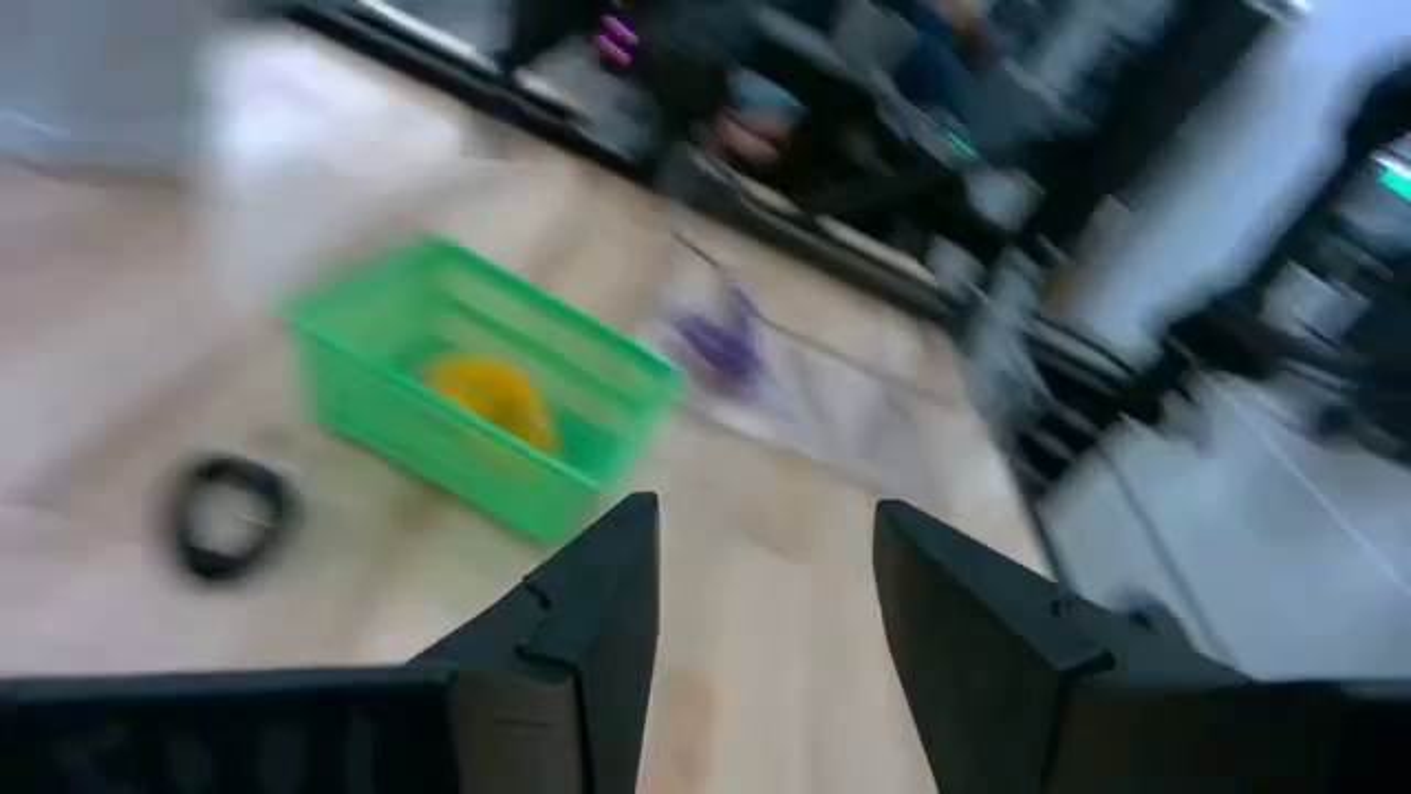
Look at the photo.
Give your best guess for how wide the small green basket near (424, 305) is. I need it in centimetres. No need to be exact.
About 16 centimetres, judging by the image.

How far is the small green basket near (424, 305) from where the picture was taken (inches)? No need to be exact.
Estimated at 15 inches.

